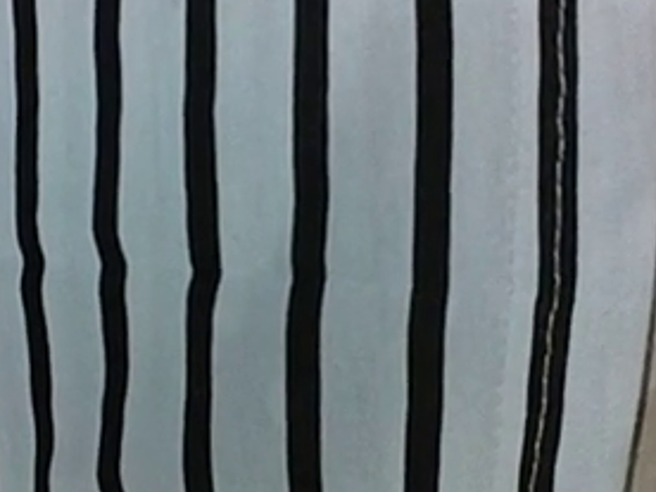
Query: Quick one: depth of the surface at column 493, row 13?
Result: 10.7 centimetres
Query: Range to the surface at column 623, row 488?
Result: 10.8 centimetres
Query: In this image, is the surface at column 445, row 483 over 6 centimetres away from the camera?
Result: Yes
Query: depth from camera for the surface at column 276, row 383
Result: 12.6 centimetres
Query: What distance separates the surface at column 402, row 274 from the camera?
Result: 11.7 centimetres
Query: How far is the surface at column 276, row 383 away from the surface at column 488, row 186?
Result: 4.5 centimetres
